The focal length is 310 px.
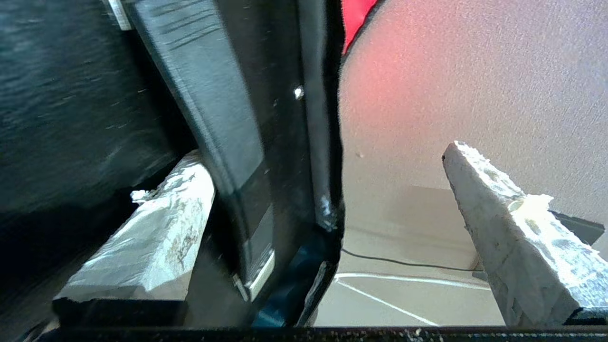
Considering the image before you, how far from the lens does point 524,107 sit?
1.061 ft

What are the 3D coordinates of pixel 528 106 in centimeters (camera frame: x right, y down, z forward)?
(23.7, -6.9, 32.1)

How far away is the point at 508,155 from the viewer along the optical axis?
0.363 metres

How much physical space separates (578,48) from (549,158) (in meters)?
0.121

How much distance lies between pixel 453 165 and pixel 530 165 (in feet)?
1.072

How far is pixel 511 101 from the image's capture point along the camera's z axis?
1.074 feet

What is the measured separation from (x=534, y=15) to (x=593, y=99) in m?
0.097

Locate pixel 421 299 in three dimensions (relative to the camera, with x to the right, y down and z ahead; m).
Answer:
(0.243, 0.268, 0.636)

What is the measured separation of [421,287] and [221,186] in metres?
0.608

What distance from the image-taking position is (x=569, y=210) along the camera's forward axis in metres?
0.358

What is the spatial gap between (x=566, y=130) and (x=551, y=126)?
14 mm

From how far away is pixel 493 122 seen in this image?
34.8cm

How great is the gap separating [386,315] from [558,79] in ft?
1.832

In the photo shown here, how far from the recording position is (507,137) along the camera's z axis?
35.1 centimetres

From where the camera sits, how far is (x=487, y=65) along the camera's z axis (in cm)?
31.7

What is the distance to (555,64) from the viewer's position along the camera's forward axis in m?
0.287

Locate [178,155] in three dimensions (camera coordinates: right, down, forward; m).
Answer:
(-0.046, -0.006, 0.111)

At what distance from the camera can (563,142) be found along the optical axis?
1.052 ft
